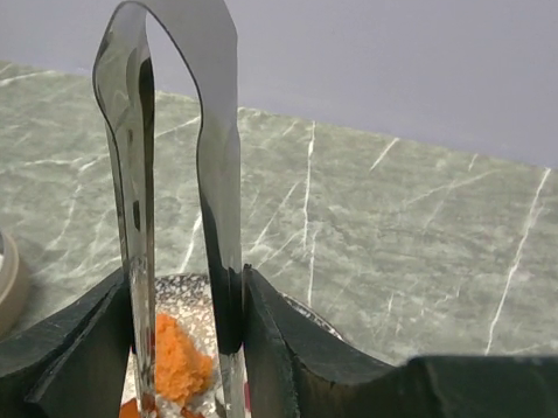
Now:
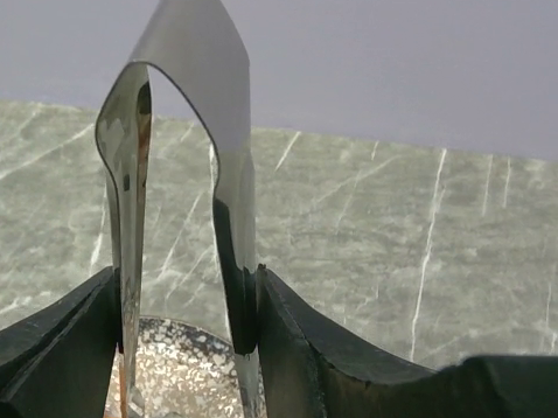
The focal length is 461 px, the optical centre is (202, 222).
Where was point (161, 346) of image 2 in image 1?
hidden
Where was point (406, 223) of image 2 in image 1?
[497, 233]
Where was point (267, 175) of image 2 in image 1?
[361, 174]
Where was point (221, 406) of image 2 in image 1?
hidden
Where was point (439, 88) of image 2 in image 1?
[549, 105]
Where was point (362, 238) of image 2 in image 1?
[449, 241]
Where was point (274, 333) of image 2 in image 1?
on the gripper
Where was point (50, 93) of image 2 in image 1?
[170, 83]
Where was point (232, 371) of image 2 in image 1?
hidden
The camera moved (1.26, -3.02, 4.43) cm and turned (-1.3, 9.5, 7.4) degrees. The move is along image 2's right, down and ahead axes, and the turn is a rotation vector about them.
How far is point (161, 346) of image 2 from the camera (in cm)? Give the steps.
Match in image 1: hidden, so can't triangulate
Estimated depth ≈ 31.4 cm
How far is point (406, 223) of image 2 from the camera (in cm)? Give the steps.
Match in image 1: (497, 233)
Lens distortion: small
With the camera's turn undone = (497, 233) rotated by (1.3, -9.5, -7.4) degrees = (398, 192)
Parallax in y = 192 - 223 = -31 px
Pixels from centre = 192 - 222 = -30 px
Depth = (focal length × move down - pixels from centre × move ahead) / parallax = (461 × (-3.02) - (-30) × 4.43) / (-31) = (-1392.22 - (-132.9)) / (-31) = -1259.32 / (-31) = 40.6 cm
